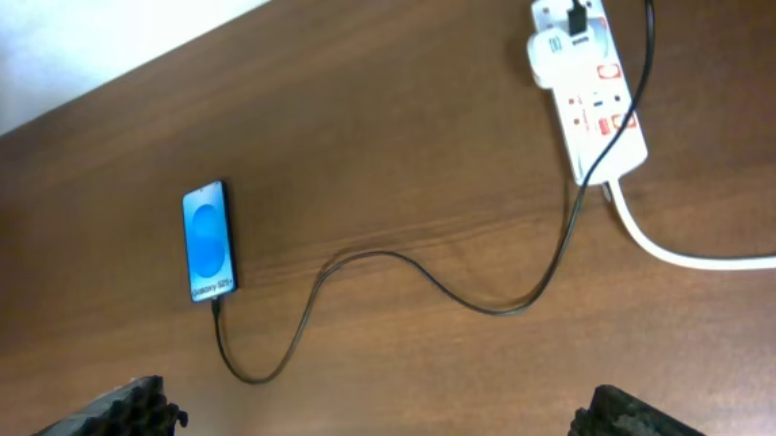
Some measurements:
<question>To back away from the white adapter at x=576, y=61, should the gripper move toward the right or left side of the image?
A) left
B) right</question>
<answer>A)</answer>
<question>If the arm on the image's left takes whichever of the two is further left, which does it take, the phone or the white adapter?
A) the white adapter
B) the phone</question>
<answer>B)</answer>
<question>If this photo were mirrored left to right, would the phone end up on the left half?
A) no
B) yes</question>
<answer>A)</answer>
